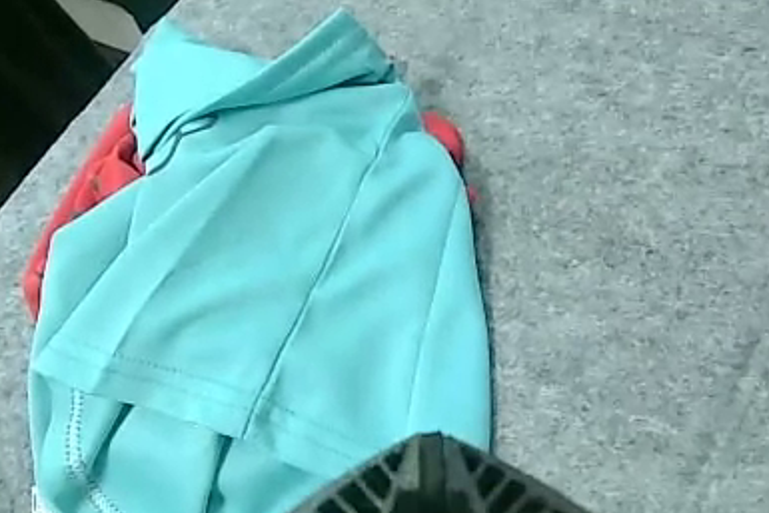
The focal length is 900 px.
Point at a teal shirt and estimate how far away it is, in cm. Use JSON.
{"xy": [262, 304], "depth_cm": 34.4}
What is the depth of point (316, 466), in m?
0.33
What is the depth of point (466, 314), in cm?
34.7
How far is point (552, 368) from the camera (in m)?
0.34
